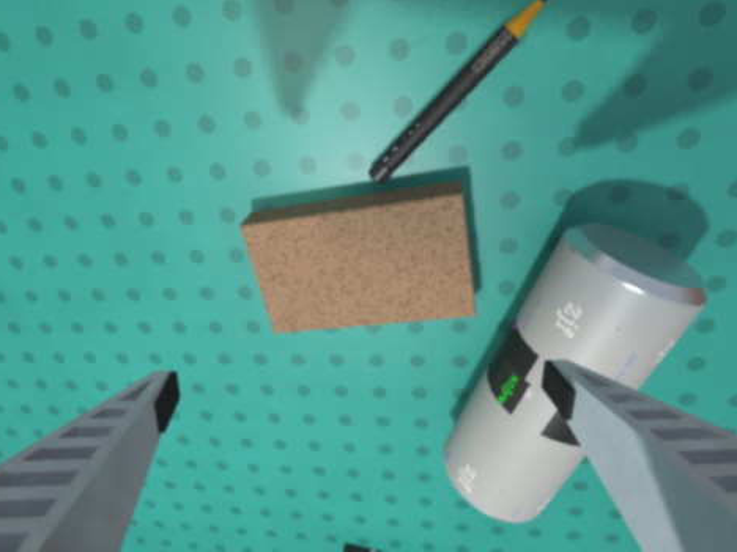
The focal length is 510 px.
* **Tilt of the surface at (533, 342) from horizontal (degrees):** 61°
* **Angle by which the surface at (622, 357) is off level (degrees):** 4°
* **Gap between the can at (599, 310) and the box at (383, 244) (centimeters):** 1.5cm
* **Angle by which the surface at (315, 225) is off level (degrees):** 1°
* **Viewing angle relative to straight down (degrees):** 29°
